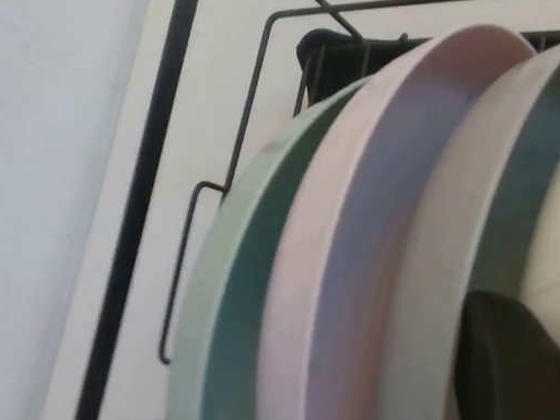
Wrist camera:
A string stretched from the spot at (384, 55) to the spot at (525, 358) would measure 10.0 in.
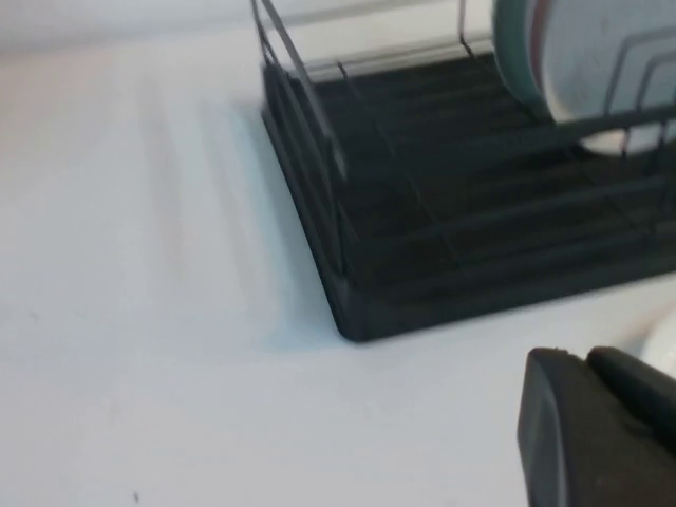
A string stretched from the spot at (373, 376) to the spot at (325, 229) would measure 4.2 in.
